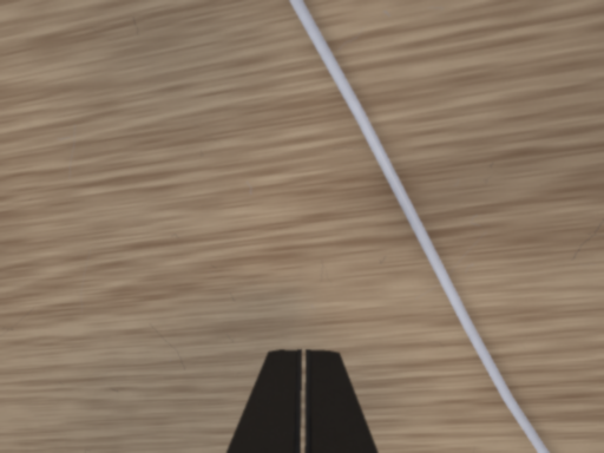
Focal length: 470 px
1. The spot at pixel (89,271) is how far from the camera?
0.178 meters
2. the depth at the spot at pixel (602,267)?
0.148 meters
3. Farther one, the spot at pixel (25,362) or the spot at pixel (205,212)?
the spot at pixel (25,362)
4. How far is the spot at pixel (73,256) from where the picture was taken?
0.177 meters
